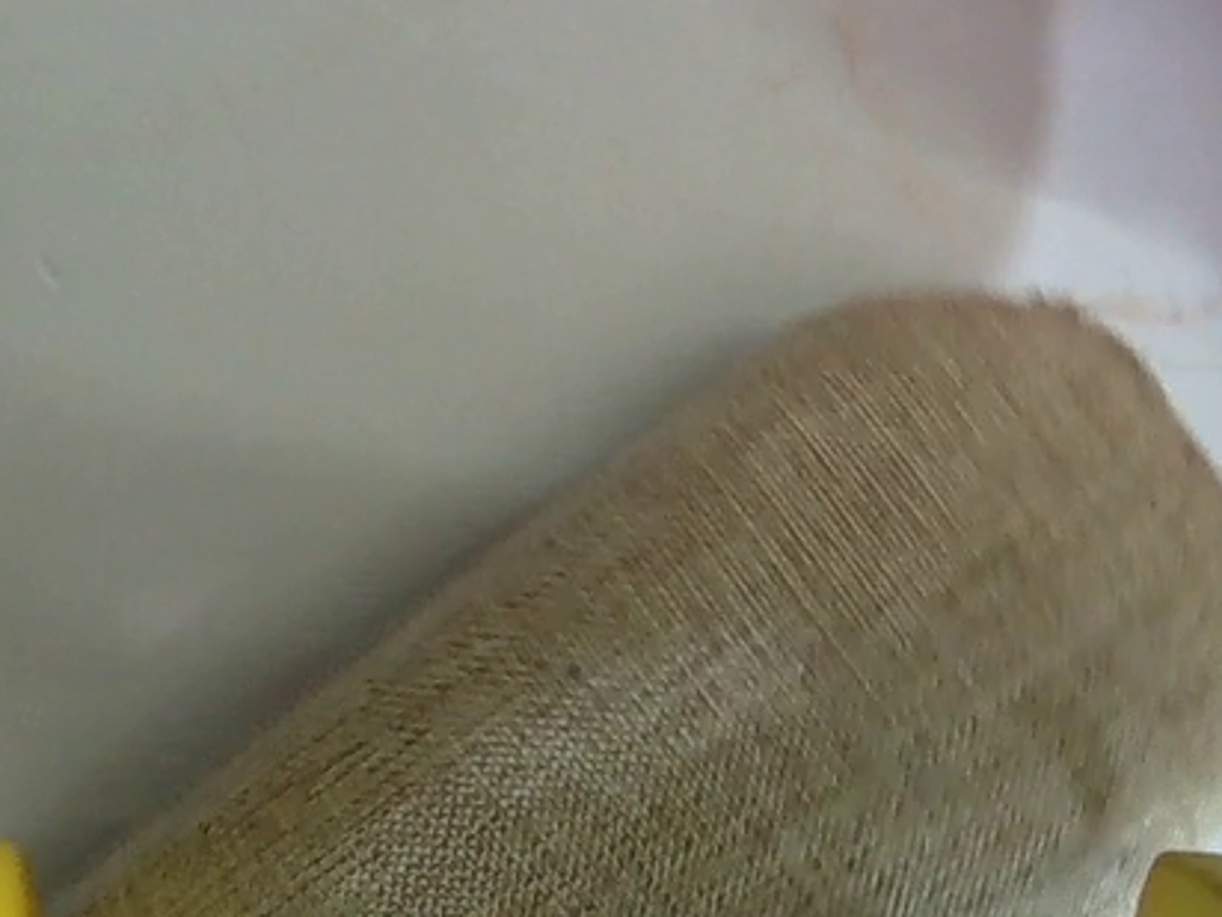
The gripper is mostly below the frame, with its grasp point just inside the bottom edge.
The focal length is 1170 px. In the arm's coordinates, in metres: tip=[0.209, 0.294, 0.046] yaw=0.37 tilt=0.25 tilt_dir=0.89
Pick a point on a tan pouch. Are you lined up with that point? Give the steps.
Tan pouch: pixel (671, 817)
Going straight down, the gripper lands at: (576, 860)
Offset right in the picture ≈ 0.008 m
Offset up in the picture ≈ 0.002 m
Picture right, in the arm's axes = (cos(yaw), sin(yaw)) = (cos(0.37), sin(0.37)) = (0.932, 0.362)
Picture up, in the arm's axes = (-sin(yaw), cos(yaw)) = (-0.362, 0.932)
Move = offset right × picture right + offset up × picture up = 0.008 × (0.932, 0.362) + 0.002 × (-0.362, 0.932) = (0.007, 0.005) m
New position = tip + move = (0.209, 0.294) + (0.007, 0.005) = (0.216, 0.299) m
Length of the move = √(0.007² + 0.005²) = 0.009 m
Lined up (within 0.02 m)? 0.009 < 0.02, so yes
